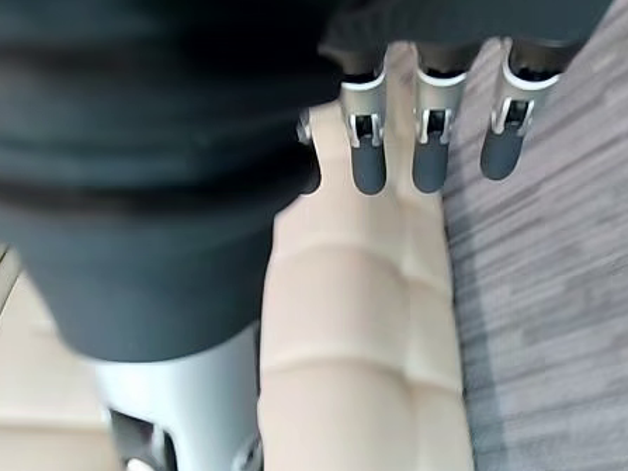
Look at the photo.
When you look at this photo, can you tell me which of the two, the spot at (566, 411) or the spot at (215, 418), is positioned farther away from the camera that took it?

The spot at (566, 411)

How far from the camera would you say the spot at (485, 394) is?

75.7cm

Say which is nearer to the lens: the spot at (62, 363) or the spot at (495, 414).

The spot at (495, 414)

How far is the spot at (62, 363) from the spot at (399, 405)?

70.9cm

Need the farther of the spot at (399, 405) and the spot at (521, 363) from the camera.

The spot at (521, 363)

